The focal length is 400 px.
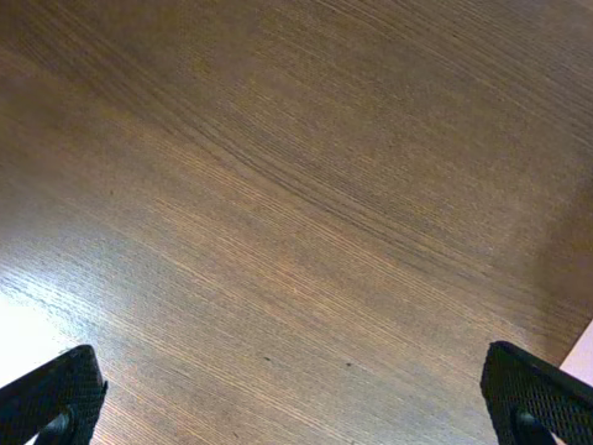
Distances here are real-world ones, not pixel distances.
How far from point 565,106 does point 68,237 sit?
466 millimetres

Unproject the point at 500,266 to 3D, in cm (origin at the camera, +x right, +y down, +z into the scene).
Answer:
(18.2, 3.9, 35.6)

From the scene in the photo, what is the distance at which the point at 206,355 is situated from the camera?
1.206ft

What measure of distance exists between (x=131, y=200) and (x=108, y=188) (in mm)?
25

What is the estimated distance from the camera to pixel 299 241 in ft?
1.192

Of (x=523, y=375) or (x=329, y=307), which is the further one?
(x=329, y=307)

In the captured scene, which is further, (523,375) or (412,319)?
(412,319)

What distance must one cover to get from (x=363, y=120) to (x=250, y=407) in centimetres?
28.0

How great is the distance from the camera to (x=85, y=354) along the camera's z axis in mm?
90

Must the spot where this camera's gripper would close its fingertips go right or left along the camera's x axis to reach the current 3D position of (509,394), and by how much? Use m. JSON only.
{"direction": "right", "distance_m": 0.046}

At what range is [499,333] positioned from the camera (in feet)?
1.169

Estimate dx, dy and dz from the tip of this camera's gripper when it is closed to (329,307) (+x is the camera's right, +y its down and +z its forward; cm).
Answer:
(3.0, 4.2, 26.7)

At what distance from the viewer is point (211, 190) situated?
14.43 inches

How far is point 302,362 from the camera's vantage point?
1.194ft

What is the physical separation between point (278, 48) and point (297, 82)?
35 millimetres

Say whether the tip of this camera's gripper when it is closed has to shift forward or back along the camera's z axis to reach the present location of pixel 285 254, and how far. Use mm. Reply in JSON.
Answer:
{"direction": "forward", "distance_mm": 269}

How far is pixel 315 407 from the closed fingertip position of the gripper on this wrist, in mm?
301

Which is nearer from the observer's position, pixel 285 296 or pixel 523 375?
pixel 523 375

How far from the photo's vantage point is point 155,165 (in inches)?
14.51

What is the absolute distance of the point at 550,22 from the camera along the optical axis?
35.3 cm

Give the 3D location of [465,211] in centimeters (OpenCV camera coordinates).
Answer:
(15.0, -0.9, 35.7)

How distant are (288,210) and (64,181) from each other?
21.1 cm

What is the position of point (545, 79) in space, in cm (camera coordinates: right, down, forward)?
(22.1, -12.7, 35.3)

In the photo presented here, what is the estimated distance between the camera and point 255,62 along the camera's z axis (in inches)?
14.33

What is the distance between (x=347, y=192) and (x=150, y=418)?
0.910 feet
